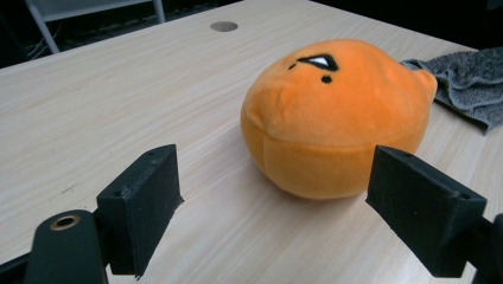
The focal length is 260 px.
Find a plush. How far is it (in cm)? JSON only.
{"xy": [332, 111], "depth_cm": 15.2}
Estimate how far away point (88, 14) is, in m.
1.904
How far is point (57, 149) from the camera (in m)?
0.242
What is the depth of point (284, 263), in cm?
17.5
